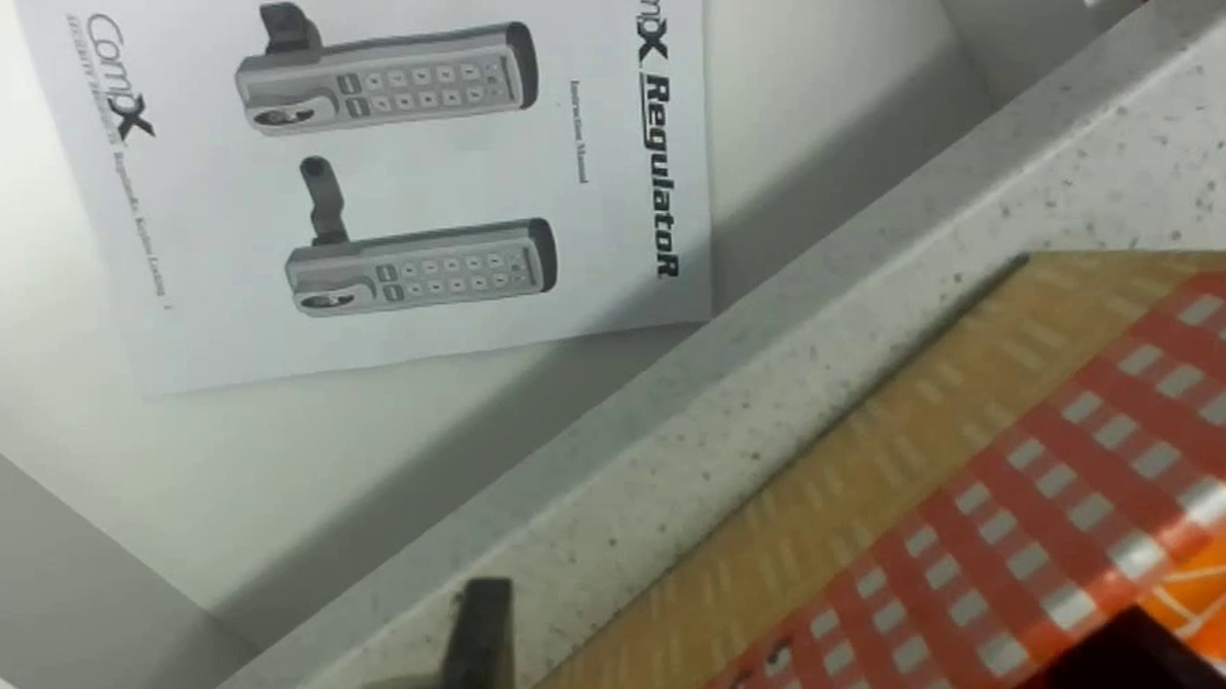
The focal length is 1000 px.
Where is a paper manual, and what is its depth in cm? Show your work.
Location: (389, 169)
Edges: (81, 191), (704, 169)
Size in the image = sqrt((704 - 81)^2 + (191 - 169)^2) = 623 px
Physical size ≈ 20.8 cm
Distance from the camera = focal length * physical size / size in the image = 1000 * 20.8 / 623 = 33.4 cm
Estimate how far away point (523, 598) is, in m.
0.240
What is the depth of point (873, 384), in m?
0.217
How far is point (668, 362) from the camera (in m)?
0.238
